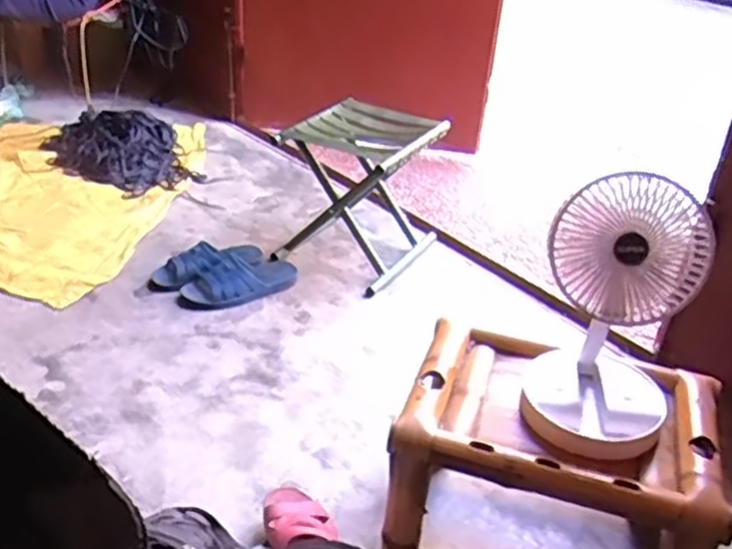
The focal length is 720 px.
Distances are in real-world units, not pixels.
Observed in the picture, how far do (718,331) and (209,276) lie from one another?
1041mm

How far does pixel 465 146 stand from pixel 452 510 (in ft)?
4.666

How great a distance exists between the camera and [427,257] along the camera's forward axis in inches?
65.07

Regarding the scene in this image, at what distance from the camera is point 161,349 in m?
1.336

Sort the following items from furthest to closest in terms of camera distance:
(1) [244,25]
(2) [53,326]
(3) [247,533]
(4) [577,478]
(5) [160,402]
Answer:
(1) [244,25]
(2) [53,326]
(5) [160,402]
(3) [247,533]
(4) [577,478]

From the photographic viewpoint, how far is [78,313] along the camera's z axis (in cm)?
140.6

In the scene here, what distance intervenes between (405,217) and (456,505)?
84.4 centimetres

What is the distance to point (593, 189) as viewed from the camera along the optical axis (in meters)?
0.756

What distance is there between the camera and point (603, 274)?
2.567 ft

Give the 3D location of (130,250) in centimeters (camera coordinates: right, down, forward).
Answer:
(-54.2, -5.6, 163.5)

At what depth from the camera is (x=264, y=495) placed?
3.455 feet

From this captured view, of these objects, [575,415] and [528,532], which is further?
[528,532]

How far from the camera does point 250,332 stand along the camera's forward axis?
1.399 m

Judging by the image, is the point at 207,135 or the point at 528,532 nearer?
the point at 528,532

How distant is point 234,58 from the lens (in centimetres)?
225.9

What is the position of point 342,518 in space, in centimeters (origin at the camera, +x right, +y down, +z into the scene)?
(-3.4, 34.7, 102.6)

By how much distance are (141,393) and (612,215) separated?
2.746ft

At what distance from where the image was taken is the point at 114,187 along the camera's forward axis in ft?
6.142

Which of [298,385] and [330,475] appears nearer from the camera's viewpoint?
[330,475]

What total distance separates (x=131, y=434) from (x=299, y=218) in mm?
812

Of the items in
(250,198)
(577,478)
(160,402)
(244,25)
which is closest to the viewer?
(577,478)

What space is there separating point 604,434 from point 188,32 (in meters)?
1.935

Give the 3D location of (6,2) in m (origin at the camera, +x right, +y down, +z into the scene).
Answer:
(-0.998, -0.756, 1.961)
